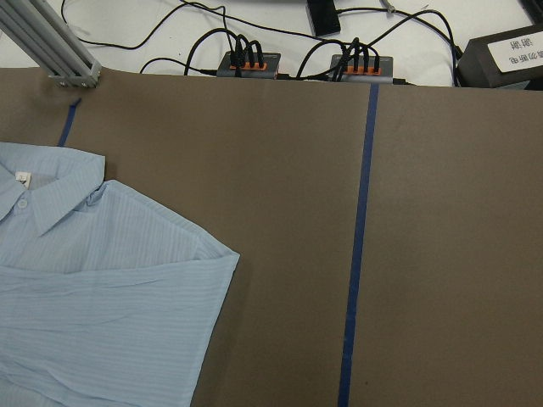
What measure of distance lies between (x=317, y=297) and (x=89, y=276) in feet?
0.87

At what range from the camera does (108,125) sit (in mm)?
525

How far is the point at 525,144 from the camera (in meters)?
0.44

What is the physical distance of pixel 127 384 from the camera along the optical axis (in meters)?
0.41

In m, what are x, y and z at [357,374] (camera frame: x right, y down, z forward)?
(0.084, 0.170, 0.386)

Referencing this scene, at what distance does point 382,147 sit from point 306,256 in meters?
0.16

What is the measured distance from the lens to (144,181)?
490mm

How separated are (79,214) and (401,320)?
394 millimetres

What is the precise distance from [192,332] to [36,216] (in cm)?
25.2

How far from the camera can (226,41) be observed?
0.67 meters

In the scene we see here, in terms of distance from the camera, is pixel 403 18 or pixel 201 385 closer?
pixel 201 385

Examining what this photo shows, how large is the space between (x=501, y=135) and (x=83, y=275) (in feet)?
1.66

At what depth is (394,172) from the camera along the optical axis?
0.45 meters

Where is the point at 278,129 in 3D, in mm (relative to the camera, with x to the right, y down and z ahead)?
(8, -91, 487)

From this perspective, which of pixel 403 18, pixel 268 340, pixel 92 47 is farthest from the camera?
pixel 92 47

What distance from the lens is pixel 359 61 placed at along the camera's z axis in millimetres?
577

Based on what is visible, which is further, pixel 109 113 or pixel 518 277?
pixel 109 113

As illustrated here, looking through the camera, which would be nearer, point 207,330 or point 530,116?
point 207,330

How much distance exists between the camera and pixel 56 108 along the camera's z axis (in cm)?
54.3

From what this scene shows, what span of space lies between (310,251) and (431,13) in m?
0.46

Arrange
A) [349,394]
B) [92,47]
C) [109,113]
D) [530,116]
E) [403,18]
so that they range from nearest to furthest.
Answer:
[349,394]
[530,116]
[109,113]
[403,18]
[92,47]

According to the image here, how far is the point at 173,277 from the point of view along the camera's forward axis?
17.42 inches

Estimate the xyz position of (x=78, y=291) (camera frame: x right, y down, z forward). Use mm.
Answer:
(-223, 103, 451)
